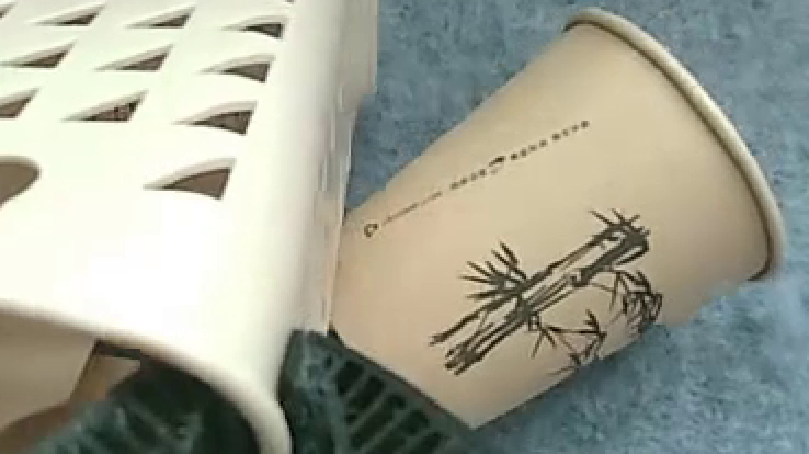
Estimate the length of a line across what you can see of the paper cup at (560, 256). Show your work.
Real size ≈ 6.4 cm
Edges: (449, 130), (633, 339)
Size in the image = √((633 - 449)² + (339 - 130)²) = 278 px
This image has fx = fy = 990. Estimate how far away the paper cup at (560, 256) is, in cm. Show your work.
Distance = focal length · real size / size in the image = 990 · 6.4 / 278 = 22.8 cm
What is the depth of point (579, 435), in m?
0.253
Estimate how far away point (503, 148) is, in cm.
22.6
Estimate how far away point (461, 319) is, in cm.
21.5
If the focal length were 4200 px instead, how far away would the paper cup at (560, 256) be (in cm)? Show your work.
Distance = focal length · real size / size in the image = 4200 · 6.4 / 278 = 96.7 cm
